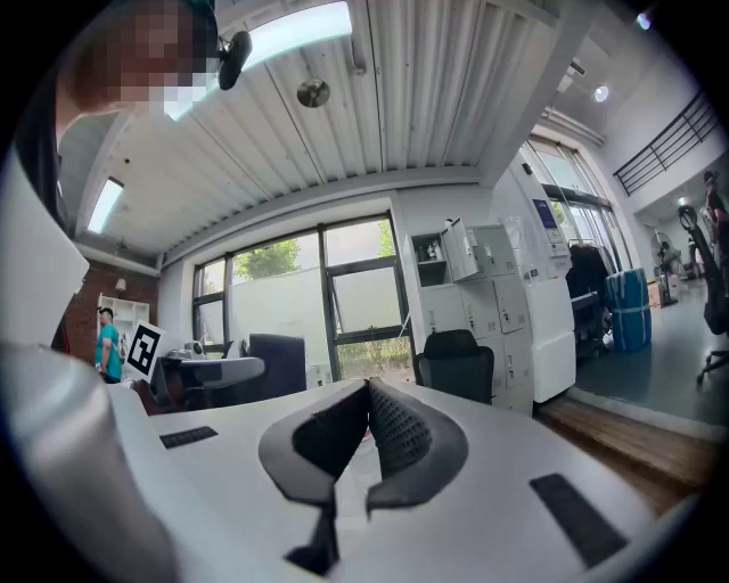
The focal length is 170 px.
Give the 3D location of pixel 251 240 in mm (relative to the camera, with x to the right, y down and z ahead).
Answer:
(-1777, -830, 2305)

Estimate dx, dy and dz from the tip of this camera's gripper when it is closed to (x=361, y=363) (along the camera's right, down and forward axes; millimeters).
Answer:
(-58, 780, 1896)

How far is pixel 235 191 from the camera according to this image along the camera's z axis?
5.578ft

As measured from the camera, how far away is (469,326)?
1.193 metres

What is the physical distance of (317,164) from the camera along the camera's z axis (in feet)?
5.386

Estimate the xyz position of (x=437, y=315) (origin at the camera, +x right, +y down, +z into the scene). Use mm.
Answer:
(529, 158, 1233)

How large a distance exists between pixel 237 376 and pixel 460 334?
1210 millimetres

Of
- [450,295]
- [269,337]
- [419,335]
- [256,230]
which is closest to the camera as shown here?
[269,337]

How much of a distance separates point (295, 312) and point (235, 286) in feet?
4.054

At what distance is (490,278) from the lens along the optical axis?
4.032ft

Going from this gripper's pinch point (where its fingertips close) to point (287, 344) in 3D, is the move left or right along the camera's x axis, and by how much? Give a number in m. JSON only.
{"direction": "left", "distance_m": 0.099}

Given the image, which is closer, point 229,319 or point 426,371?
point 426,371

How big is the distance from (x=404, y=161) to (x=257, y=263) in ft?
8.130

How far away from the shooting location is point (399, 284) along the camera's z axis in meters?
2.099

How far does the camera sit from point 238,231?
6.989 ft

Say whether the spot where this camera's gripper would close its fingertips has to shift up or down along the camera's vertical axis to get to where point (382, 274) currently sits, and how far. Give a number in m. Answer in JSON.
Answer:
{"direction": "up", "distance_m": 0.303}

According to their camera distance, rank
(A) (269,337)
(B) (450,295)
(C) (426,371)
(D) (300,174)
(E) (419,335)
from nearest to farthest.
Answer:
(A) (269,337), (C) (426,371), (B) (450,295), (E) (419,335), (D) (300,174)

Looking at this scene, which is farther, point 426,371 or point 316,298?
point 316,298

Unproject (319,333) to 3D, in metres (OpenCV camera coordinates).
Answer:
(-0.589, 0.475, 2.076)

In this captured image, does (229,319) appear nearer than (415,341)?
No

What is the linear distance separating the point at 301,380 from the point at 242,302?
2.761 m

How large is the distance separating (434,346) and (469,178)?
84.93 inches

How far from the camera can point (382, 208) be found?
2147 mm

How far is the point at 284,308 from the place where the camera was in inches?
86.38

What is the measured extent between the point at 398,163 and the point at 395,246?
1042 millimetres

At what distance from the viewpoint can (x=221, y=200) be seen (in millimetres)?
1753

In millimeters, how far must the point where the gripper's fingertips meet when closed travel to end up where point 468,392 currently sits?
1192
